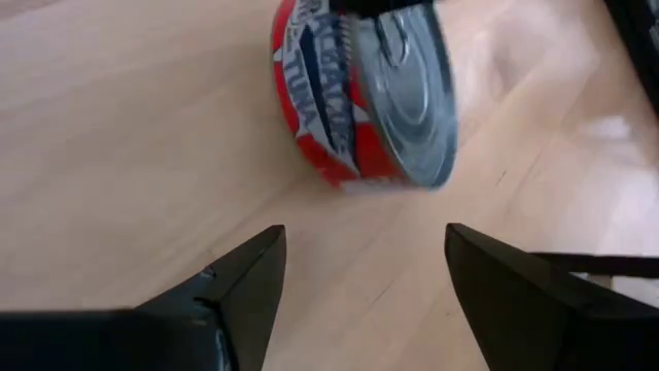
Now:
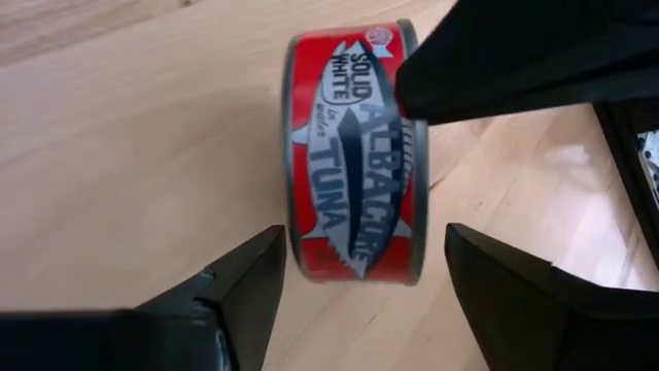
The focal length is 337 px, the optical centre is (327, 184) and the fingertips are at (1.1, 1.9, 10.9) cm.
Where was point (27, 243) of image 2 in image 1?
[25, 196]
